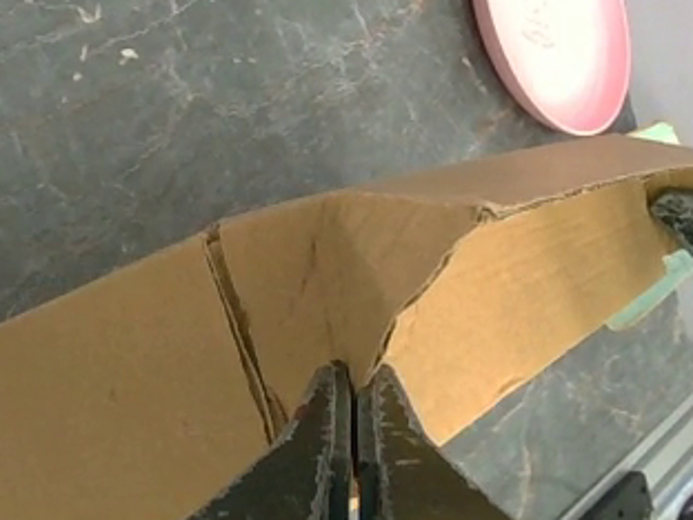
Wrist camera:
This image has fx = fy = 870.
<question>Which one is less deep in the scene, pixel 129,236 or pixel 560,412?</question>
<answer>pixel 129,236</answer>
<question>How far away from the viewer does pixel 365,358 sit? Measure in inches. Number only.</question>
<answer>5.6</answer>
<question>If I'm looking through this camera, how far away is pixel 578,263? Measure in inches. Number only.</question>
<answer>12.0</answer>
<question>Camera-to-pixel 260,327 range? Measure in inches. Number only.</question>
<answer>6.7</answer>
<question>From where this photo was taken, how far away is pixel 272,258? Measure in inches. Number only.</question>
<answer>6.5</answer>
